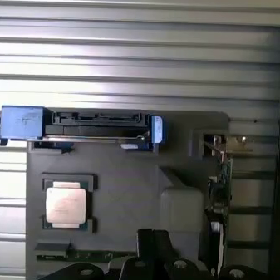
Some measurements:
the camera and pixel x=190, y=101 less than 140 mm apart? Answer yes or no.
no

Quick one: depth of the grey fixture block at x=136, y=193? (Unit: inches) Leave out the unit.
13.9

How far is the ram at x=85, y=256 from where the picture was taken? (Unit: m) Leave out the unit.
0.351

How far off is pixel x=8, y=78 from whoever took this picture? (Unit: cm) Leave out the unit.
35.9

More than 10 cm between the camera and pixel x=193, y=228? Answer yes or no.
yes

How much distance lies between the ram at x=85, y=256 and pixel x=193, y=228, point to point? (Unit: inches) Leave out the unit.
7.0

